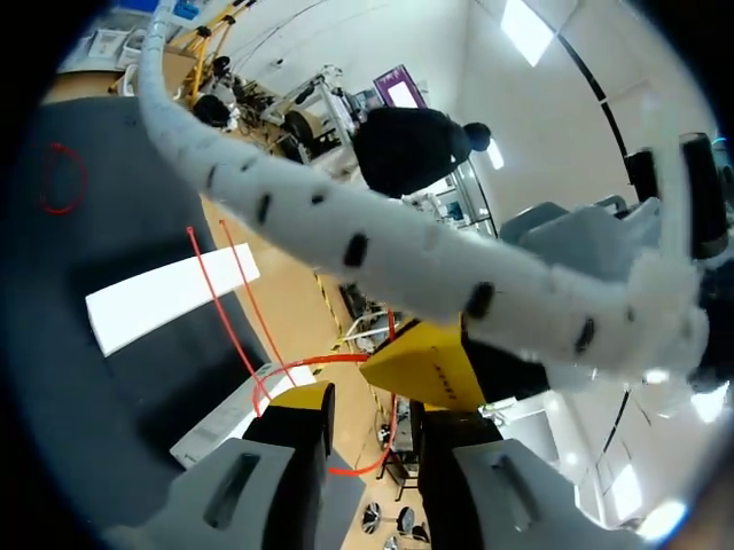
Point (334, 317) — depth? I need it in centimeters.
It's roughly 216 centimeters from the lens.
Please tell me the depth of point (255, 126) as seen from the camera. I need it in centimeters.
Depth: 173 centimeters.
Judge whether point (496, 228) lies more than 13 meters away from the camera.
no
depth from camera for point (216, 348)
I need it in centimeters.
Point (216, 348) sits about 35 centimeters away.
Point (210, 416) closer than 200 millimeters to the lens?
no
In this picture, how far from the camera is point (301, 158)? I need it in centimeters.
Somewhere near 225 centimeters.
